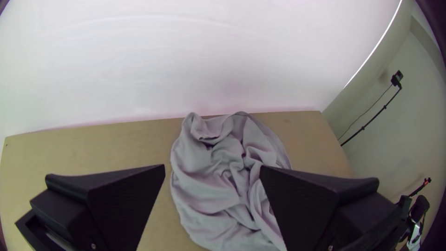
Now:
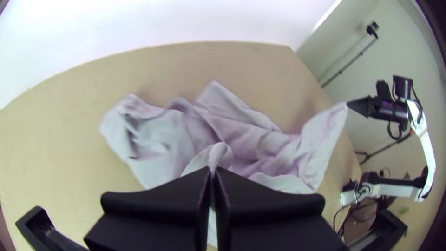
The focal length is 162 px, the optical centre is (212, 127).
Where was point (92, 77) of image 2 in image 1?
[103, 146]
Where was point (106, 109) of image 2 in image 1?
hidden
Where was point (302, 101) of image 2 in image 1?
hidden
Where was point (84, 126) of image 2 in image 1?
hidden
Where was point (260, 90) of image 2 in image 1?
hidden
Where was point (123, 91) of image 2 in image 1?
hidden
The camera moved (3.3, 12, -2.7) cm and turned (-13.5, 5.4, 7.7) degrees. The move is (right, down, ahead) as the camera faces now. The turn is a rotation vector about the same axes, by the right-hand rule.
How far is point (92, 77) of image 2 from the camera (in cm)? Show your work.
Same point in image 1: (103, 146)
Lens distortion: too large to triangulate
Estimated depth ≈ 27.7 cm
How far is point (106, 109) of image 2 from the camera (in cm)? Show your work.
Same point in image 1: hidden, so can't triangulate
Estimated depth ≈ 26.3 cm
